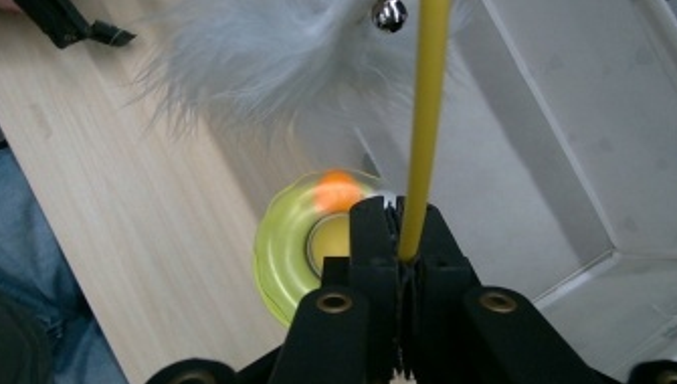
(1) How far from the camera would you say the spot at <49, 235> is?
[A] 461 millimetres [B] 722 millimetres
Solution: [A] 461 millimetres
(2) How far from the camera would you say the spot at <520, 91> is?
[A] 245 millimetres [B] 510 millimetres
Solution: [B] 510 millimetres
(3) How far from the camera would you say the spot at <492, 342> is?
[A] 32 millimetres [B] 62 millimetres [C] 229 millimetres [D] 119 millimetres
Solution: [B] 62 millimetres
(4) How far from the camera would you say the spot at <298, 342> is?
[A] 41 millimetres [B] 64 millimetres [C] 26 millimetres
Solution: [B] 64 millimetres
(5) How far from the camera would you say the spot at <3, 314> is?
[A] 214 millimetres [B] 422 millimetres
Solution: [B] 422 millimetres
